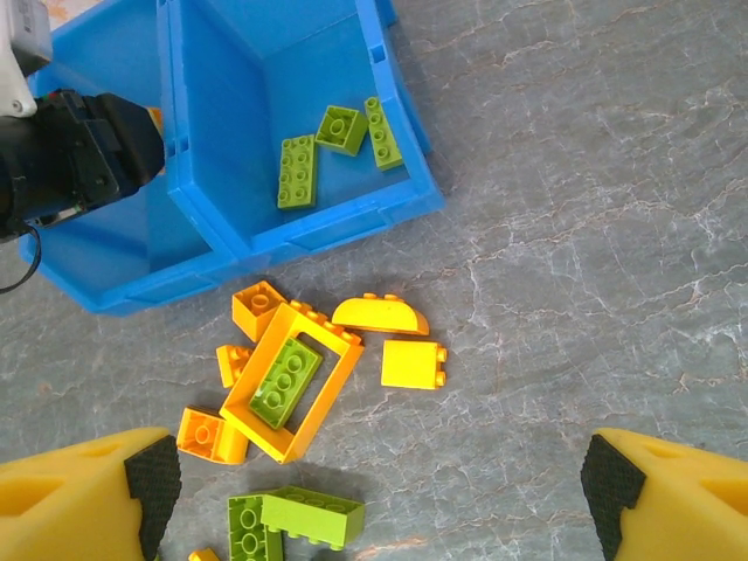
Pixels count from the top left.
Query: Reading the camera's view from left to right, is the gripper reached after the orange frame brick at (295, 318)?
a: yes
b: no
Result: a
Query: If air were blown at the small orange block at (206, 437) from the outside inward toward the photo's middle, which way would the small orange block at (206, 437) be pushed, left or right?
a: left
b: right
Result: b
Query: If a horizontal line sweeps down the photo from its top edge, which would it touch first, the orange frame brick at (295, 318) or the small orange block at (206, 437)?
a: the small orange block
b: the orange frame brick
Result: b
Query: If the camera swivels sideways, in which direction, left or right, does the blue bin at (242, 75) get centred before it is lost?
a: left
b: right
Result: a
Query: If a grasp were aimed at the exact centre of this view, on which side of the small orange block at (206, 437) would the gripper close, left or right?
a: right
b: left
Result: a
